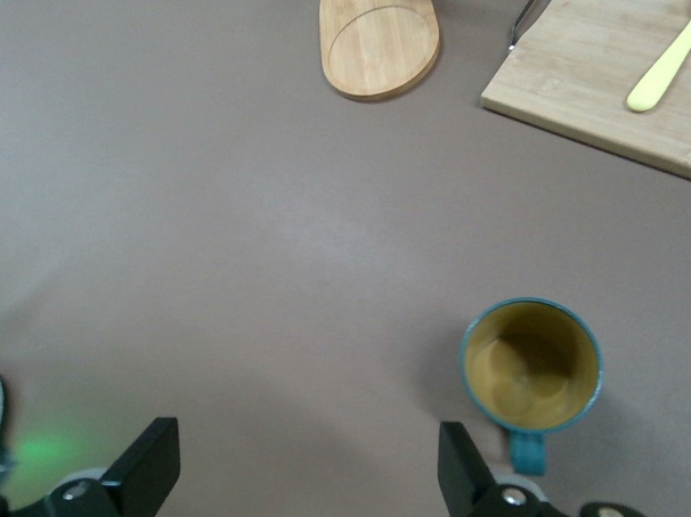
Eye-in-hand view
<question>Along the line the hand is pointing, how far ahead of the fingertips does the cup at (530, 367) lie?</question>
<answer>about 190mm</answer>
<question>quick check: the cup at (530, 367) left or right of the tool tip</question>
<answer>right</answer>
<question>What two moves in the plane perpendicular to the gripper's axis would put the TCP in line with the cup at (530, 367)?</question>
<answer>right: 166mm, then down: 27mm</answer>
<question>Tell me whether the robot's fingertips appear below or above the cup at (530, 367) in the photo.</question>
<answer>below</answer>
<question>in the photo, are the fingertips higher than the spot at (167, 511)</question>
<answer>yes</answer>
